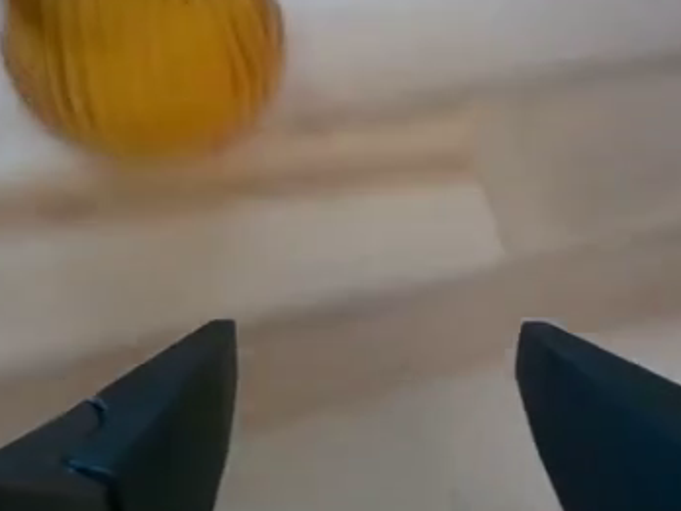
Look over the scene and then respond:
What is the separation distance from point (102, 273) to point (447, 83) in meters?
0.113

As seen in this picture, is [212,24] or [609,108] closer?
[212,24]

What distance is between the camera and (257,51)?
14.8 cm

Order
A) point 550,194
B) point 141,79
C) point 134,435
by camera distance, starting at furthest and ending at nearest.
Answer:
point 550,194 → point 141,79 → point 134,435

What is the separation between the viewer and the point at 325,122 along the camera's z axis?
0.582 feet

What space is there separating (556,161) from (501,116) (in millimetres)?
21

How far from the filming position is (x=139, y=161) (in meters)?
0.161

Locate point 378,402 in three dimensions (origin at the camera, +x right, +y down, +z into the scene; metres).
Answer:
(0.009, 0.035, 0.155)

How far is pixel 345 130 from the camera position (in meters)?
0.178

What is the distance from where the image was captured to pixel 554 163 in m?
0.191

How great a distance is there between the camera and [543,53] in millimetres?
203

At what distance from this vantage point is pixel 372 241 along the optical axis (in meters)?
0.169

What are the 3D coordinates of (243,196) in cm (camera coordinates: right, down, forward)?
(-2.5, -1.5, 16.5)

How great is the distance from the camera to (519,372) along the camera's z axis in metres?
0.109

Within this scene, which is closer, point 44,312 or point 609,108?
point 44,312

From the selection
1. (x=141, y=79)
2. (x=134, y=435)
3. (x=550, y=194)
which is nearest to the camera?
(x=134, y=435)

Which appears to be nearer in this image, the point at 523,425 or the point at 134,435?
the point at 134,435

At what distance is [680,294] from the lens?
0.609 ft

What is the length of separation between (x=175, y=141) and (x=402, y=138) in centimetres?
6.6

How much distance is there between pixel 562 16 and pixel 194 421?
0.613ft

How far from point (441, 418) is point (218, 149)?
0.089 m

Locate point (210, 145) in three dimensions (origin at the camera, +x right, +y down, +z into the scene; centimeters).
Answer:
(-3.3, -2.8, 15.8)

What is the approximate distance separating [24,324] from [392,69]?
0.122m
